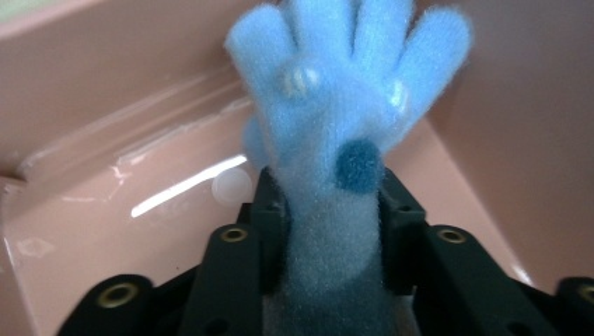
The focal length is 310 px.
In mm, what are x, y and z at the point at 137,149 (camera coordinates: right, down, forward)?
(-71, -9, 135)

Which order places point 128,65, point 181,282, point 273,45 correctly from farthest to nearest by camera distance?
point 128,65 → point 273,45 → point 181,282

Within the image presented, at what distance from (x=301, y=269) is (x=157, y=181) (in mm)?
86

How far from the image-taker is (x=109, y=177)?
0.434 ft

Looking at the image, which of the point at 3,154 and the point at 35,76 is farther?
the point at 3,154

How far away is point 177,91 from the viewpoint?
139mm

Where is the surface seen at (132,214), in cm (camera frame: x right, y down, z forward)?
(-7.0, 2.0, 12.8)

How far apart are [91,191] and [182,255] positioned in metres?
0.050

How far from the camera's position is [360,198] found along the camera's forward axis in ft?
0.266

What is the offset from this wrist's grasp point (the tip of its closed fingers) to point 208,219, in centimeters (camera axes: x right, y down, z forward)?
(-4.8, 1.4, 1.6)

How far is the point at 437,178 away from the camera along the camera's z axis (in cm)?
14.3

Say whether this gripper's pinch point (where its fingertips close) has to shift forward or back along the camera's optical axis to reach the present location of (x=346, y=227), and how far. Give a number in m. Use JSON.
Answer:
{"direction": "back", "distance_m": 0.036}

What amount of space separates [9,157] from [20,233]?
3.2 cm

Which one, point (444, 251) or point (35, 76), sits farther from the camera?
point (35, 76)

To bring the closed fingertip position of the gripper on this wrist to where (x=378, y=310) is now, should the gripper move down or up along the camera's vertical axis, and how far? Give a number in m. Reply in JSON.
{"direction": "down", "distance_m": 0.028}

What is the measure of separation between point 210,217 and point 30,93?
2.97 inches

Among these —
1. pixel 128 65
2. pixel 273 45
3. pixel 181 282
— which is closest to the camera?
pixel 181 282

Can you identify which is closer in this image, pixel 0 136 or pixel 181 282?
pixel 181 282

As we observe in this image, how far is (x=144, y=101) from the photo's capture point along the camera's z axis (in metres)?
0.136

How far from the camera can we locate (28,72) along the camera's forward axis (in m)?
0.093

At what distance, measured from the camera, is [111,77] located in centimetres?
11.4

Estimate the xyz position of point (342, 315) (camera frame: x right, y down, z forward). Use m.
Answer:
(0.011, 0.036, 0.073)

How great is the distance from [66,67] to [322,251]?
0.329ft

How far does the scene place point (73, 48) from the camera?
3.69 inches

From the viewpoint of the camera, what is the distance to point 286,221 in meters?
0.082

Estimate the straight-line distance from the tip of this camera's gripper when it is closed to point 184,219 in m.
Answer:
0.062
